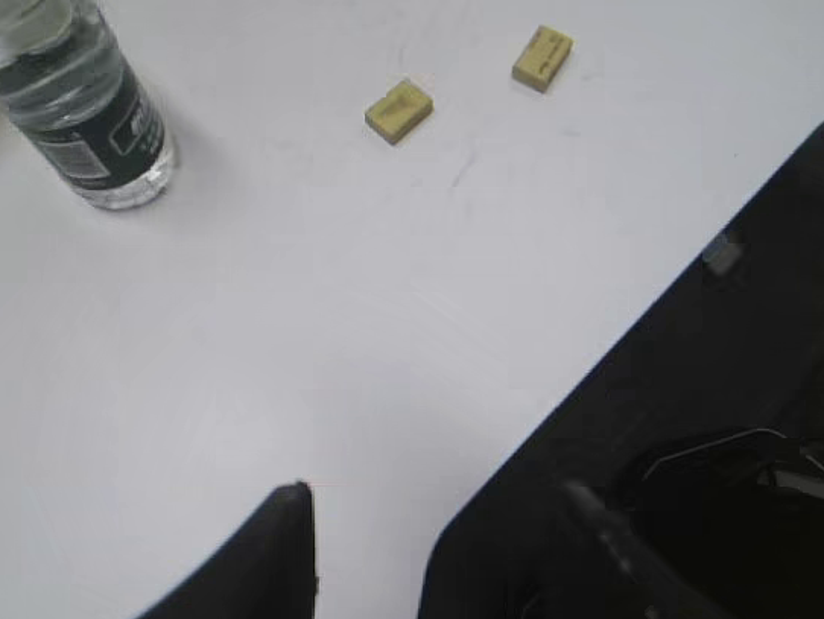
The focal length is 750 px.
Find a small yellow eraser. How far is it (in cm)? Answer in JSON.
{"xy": [548, 52], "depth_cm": 41.1}
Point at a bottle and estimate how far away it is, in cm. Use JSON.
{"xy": [43, 57], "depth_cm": 29.7}
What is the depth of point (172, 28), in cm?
43.8
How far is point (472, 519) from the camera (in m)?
0.352
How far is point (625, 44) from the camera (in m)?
0.426
